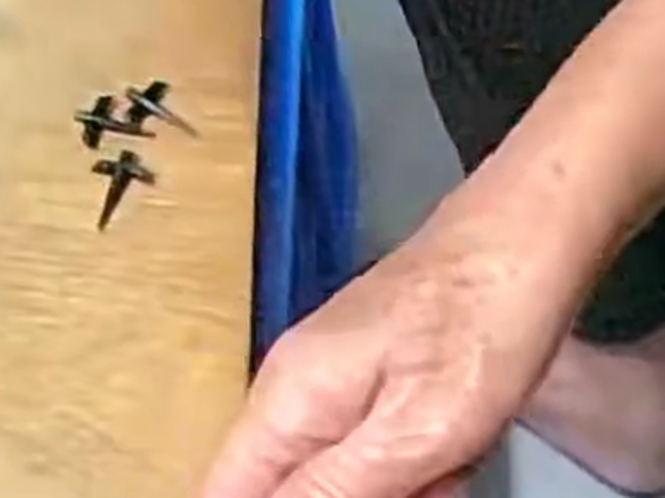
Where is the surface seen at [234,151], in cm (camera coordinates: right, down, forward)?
(-3.8, -3.8, 47.8)

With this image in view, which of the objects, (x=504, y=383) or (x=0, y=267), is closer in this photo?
(x=504, y=383)

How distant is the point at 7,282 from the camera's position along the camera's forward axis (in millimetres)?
459

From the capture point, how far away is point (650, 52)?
30.2cm

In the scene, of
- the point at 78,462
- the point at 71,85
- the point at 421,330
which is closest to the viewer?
the point at 421,330

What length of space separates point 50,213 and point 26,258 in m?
0.020

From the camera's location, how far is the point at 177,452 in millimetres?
418

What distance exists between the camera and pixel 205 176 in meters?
0.473

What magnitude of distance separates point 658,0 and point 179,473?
0.221 metres

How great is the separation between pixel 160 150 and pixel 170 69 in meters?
0.039

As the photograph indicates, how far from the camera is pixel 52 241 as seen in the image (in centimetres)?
46.5

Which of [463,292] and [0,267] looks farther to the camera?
[0,267]

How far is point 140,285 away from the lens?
45.4 centimetres

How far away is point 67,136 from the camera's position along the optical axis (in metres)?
0.482

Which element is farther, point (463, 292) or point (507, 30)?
point (507, 30)

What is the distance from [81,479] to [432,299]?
0.597ft

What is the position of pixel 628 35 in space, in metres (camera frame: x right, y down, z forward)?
(0.077, -0.056, 0.309)

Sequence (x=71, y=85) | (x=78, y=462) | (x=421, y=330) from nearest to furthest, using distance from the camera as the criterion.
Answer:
(x=421, y=330) < (x=78, y=462) < (x=71, y=85)

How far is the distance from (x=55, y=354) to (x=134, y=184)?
72mm

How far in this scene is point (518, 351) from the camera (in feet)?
0.953

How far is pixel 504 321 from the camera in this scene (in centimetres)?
29.0

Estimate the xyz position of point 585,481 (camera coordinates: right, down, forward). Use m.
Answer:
(0.148, 0.136, 0.710)

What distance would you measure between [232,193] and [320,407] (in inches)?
7.16
